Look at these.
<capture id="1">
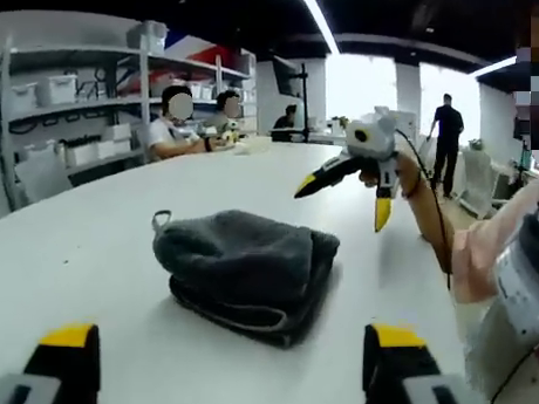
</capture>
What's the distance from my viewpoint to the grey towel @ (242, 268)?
0.211 meters
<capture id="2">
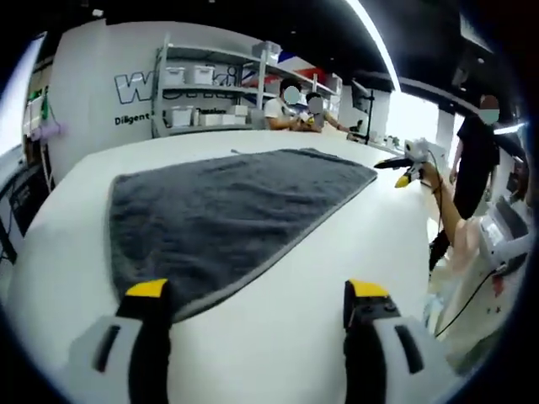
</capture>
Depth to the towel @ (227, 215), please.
0.220 meters
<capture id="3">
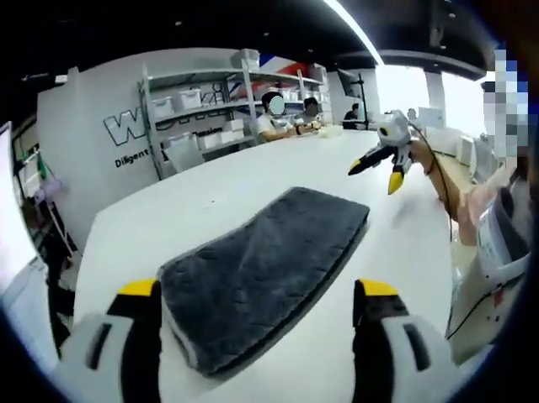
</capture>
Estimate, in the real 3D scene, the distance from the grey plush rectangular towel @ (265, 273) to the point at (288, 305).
0.052 meters
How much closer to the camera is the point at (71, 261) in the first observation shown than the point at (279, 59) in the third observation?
3.173 meters
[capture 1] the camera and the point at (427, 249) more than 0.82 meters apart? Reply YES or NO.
NO
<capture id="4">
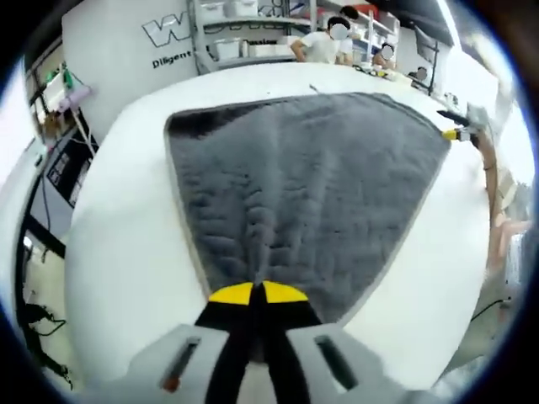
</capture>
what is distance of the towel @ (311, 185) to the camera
0.174 meters
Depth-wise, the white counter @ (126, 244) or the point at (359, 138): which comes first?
The white counter @ (126, 244)
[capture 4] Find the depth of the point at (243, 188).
0.175 meters
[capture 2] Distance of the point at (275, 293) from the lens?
0.133 meters
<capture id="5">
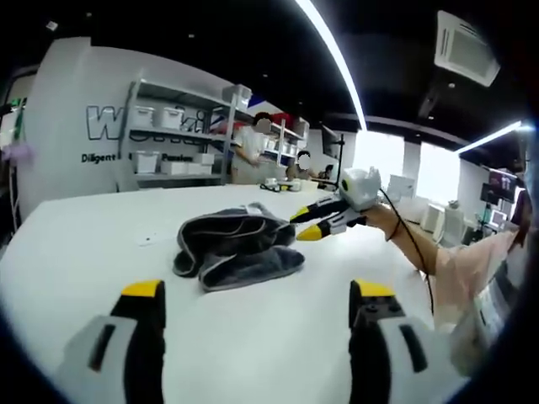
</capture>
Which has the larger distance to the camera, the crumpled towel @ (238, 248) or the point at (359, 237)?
The point at (359, 237)
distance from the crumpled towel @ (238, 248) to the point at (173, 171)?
2.088 meters
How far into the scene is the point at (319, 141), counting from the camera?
5.817 meters
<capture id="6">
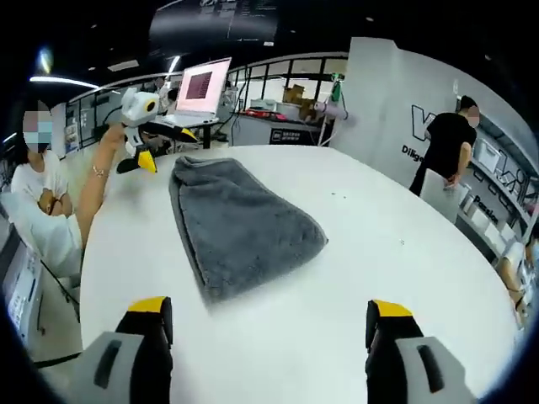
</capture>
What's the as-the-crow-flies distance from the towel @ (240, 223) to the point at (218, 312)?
0.129 meters
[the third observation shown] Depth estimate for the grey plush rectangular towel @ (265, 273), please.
0.207 meters
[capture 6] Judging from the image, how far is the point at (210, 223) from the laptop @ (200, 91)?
0.597 meters
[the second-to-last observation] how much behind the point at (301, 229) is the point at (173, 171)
1.450 meters
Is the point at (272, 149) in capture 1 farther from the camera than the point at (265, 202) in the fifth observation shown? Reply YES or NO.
YES
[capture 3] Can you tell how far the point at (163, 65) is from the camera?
1.779 meters
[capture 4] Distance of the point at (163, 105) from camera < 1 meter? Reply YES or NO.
YES
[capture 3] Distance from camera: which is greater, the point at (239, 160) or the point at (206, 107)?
The point at (206, 107)
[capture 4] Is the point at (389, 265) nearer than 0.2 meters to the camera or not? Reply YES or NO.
YES
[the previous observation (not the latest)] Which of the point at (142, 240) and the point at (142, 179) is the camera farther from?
The point at (142, 179)
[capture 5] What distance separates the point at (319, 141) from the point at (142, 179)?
5.664 meters
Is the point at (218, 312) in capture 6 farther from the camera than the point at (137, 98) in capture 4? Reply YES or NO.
NO
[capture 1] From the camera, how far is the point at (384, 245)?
0.408 meters
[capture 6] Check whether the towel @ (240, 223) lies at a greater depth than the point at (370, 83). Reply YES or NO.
NO
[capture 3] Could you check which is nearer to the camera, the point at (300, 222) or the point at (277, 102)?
The point at (300, 222)
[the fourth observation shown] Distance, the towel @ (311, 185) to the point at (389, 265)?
0.112 meters
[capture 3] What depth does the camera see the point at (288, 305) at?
0.167 meters
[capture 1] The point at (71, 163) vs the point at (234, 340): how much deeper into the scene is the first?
1.416 meters
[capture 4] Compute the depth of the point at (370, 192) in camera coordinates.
0.173 meters
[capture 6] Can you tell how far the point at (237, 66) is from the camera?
4.437 meters
